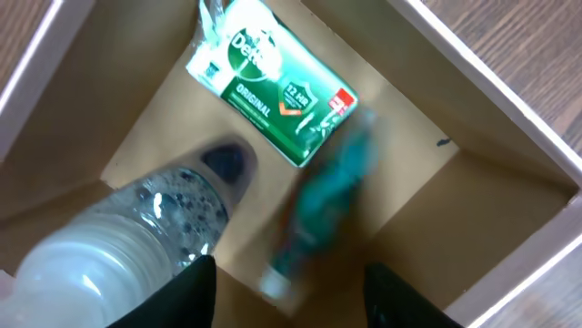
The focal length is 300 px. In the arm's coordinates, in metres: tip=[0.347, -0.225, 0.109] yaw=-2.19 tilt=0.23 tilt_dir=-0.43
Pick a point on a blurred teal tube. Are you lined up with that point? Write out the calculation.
Blurred teal tube: at (328, 197)
Where the gripper would land: (298, 176)
Gap right in the picture ~ 0.022 m
Gap up in the picture ~ -0.015 m
Picture right, in the arm's axes = (cos(yaw), sin(yaw)) = (cos(-2.19), sin(-2.19)) = (-0.580, -0.814)
Picture up, in the arm's axes = (-sin(yaw), cos(yaw)) = (0.814, -0.580)
Move = gap right * picture right + gap up * picture up = 0.022 * (-0.580, -0.814) + (-0.015) * (0.814, -0.580) = (-0.025, -0.009) m
New position = tip + move = (0.347, -0.225) + (-0.025, -0.009) = (0.322, -0.234) m
Distance to move = sqrt((-0.025)**2 + (-0.009)**2) = 0.027 m
Lined up (within 0.02 m)? 0.027 >= 0.02, so no
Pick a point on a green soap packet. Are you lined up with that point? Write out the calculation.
Green soap packet: at (268, 82)
Where the gripper would land: (298, 176)
Gap right in the picture ~ -0.016 m
Gap up in the picture ~ 0.061 m
Picture right, in the arm's axes = (cos(yaw), sin(yaw)) = (cos(-2.19), sin(-2.19)) = (-0.580, -0.814)
Picture up, in the arm's axes = (-sin(yaw), cos(yaw)) = (0.814, -0.580)
Move = gap right * picture right + gap up * picture up = -0.016 * (-0.580, -0.814) + 0.061 * (0.814, -0.580) = (0.059, -0.022) m
New position = tip + move = (0.347, -0.225) + (0.059, -0.022) = (0.406, -0.247) m
Distance to move = sqrt(0.059**2 + (-0.022)**2) = 0.063 m
Lined up (within 0.02 m)? 0.063 >= 0.02, so no
